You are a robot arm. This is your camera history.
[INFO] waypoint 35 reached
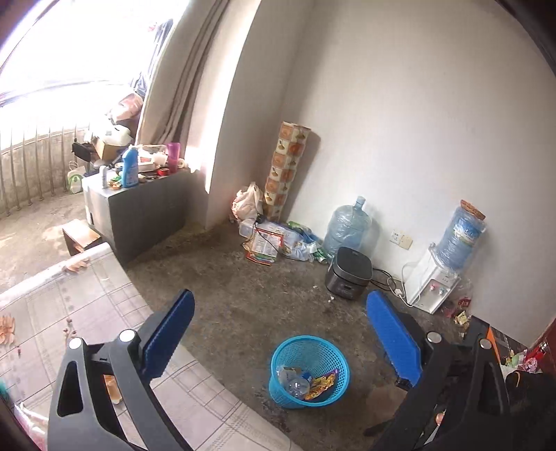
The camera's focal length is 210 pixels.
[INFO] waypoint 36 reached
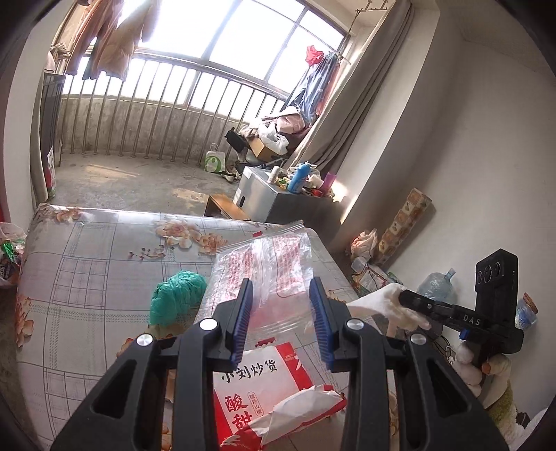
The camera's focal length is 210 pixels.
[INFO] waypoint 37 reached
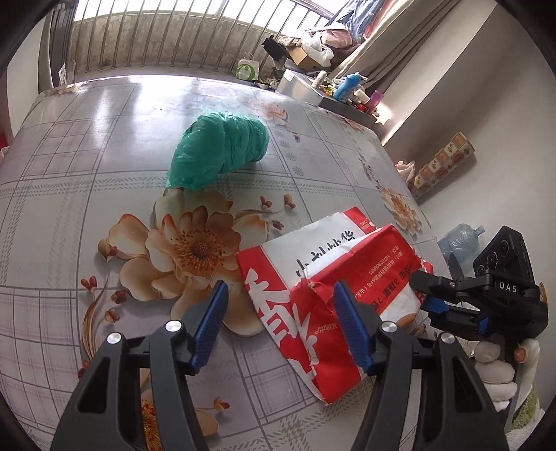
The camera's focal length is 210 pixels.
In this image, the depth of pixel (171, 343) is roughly 6 centimeters.
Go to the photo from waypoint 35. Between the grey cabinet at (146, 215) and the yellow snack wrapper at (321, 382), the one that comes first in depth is the yellow snack wrapper.
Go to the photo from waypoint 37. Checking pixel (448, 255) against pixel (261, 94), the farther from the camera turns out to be pixel (448, 255).
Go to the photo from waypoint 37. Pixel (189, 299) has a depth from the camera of 12 centimeters.
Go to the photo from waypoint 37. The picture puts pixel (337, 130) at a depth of 37 centimeters.
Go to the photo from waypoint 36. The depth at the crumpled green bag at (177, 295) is 24 centimeters.
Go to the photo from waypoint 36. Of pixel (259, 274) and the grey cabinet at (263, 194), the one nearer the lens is pixel (259, 274).
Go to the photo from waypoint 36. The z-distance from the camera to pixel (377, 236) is 165 centimeters.
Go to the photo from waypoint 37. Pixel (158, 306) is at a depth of 11 centimeters.
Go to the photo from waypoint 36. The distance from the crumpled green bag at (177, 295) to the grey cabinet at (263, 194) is 94 centimeters.
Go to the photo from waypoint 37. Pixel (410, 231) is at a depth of 30 centimeters.
